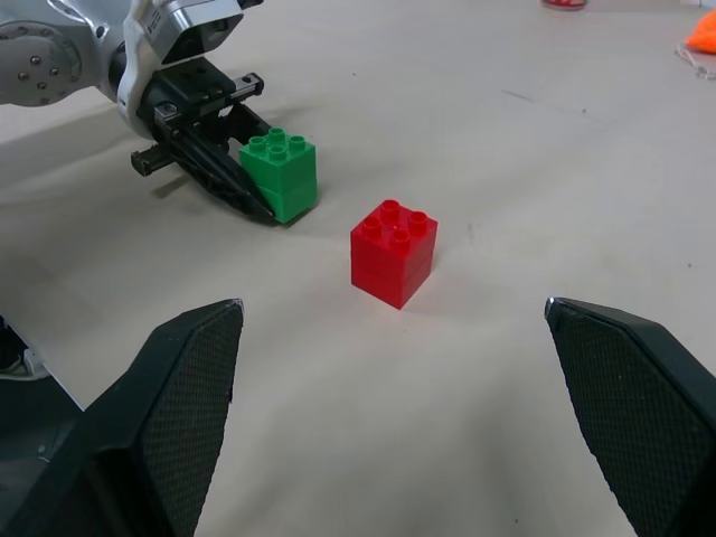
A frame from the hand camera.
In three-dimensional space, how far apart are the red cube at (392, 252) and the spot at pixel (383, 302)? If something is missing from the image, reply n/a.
A string stretched from the red cube at (392, 252) to the spot at pixel (383, 302) would measure 3.2cm.
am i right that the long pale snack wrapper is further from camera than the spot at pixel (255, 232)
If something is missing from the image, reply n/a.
n/a
